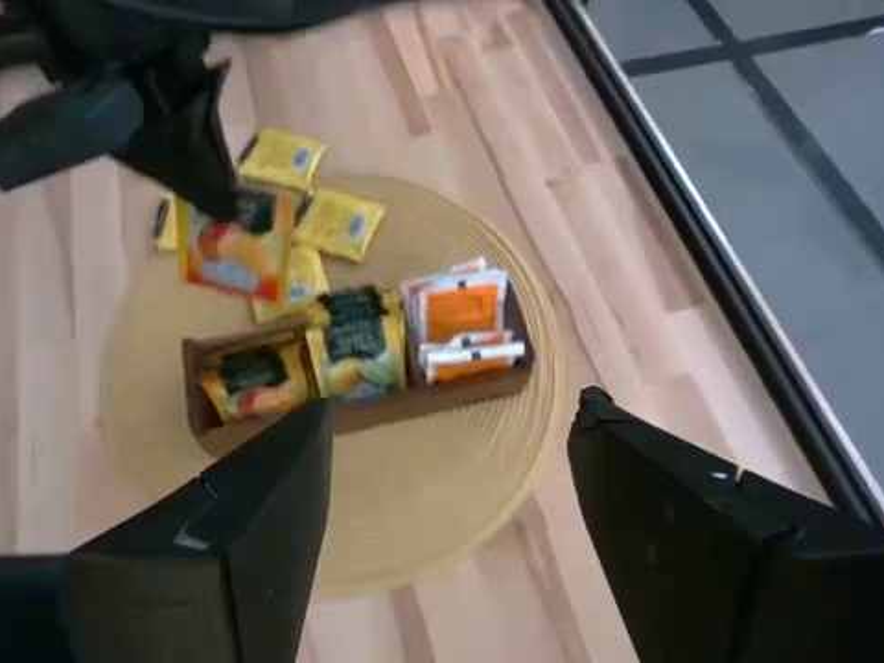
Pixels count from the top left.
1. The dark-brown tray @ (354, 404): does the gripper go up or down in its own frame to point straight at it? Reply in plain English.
In gripper coordinates, the vertical direction toward the dark-brown tray @ (354, 404) is down.
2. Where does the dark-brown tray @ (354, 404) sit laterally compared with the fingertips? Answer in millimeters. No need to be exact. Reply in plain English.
The side-to-side move that centers the gripper on the dark-brown tray @ (354, 404) is 47 millimetres to the left.
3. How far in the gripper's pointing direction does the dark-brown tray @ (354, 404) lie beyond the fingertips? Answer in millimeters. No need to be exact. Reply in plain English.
Along the gripper's pointing direction, the dark-brown tray @ (354, 404) lies ahead of the fingertips by 282 millimetres.
